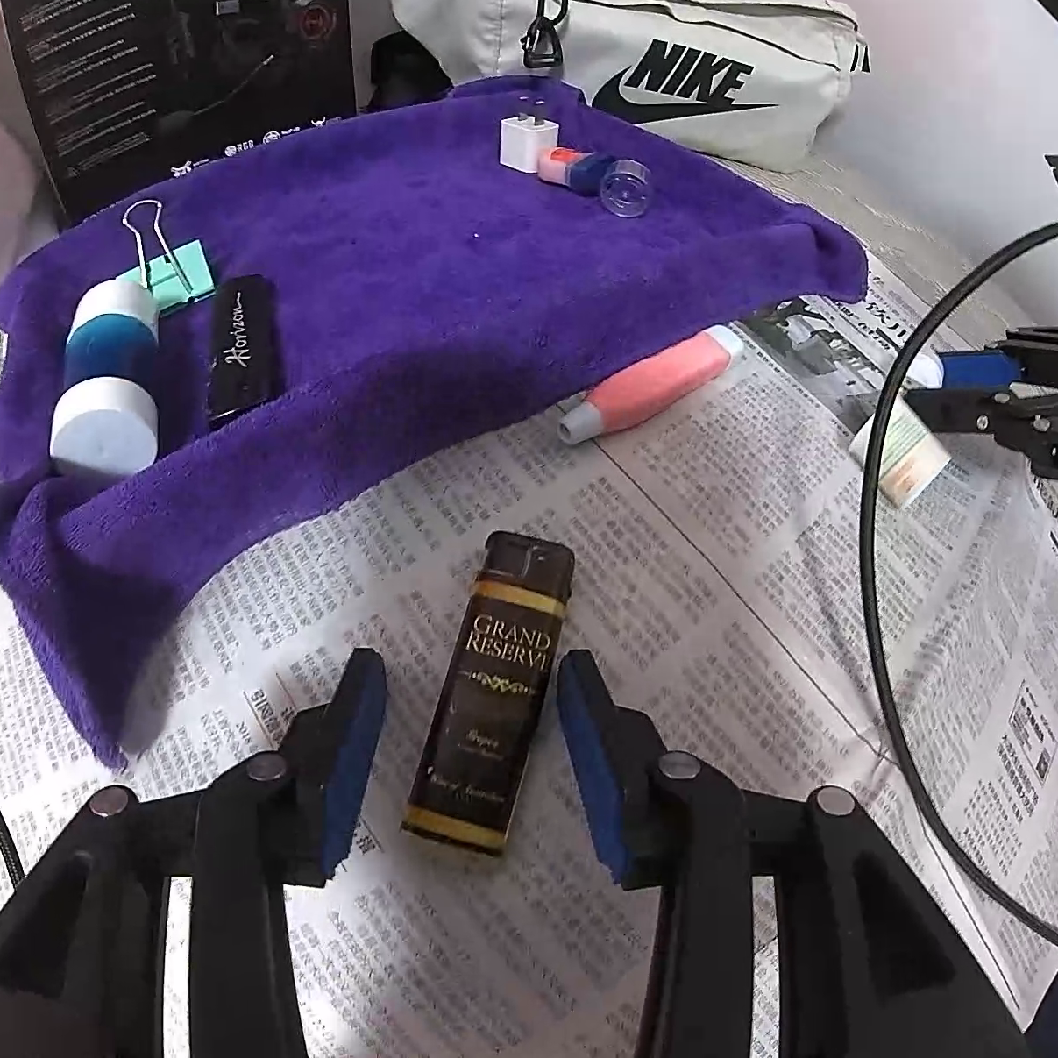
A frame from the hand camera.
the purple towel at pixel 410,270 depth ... 19.8 cm
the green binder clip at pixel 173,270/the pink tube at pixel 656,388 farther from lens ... the green binder clip
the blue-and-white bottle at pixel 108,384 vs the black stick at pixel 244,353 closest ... the blue-and-white bottle
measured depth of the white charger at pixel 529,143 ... 23.9 cm
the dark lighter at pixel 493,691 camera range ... 11.5 cm
